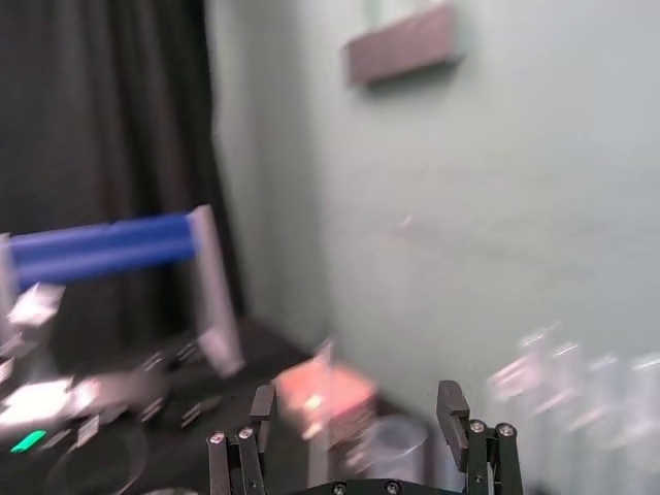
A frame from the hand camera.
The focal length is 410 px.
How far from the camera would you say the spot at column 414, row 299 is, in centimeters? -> about 89.8 centimeters
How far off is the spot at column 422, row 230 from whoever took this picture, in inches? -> about 32.8 inches
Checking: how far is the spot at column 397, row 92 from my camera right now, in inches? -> about 31.6 inches
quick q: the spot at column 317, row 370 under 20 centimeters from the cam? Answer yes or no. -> no
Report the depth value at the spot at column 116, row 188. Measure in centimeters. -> about 109.3 centimeters
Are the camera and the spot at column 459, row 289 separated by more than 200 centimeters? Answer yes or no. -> no
